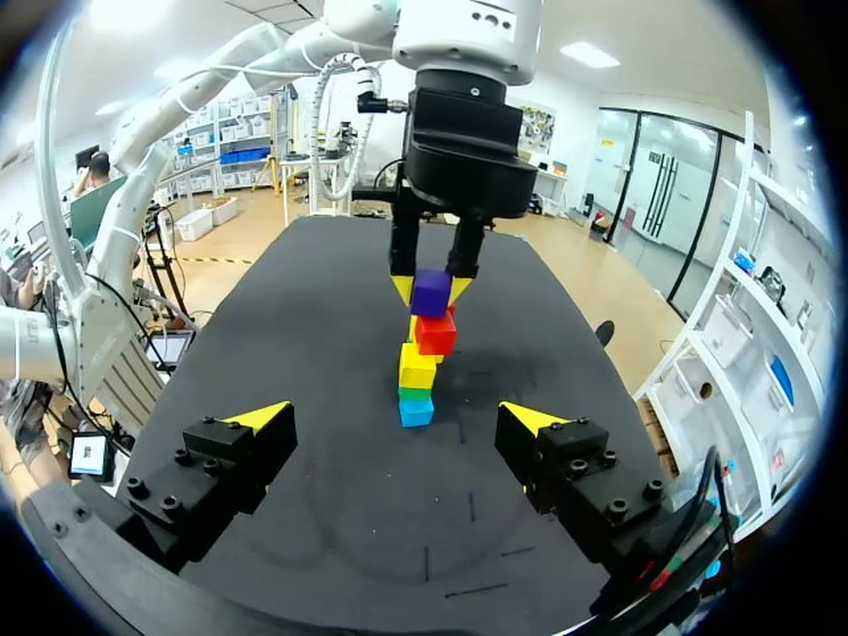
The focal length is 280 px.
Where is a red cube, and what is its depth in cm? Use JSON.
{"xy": [433, 331], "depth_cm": 23.7}
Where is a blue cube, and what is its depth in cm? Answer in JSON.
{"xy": [416, 411], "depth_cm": 27.0}
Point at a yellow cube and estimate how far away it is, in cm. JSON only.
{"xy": [416, 374], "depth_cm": 24.7}
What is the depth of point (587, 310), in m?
1.911
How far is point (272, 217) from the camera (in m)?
2.753
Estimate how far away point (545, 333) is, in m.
0.434
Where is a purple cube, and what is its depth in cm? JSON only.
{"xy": [431, 288], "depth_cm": 22.7}
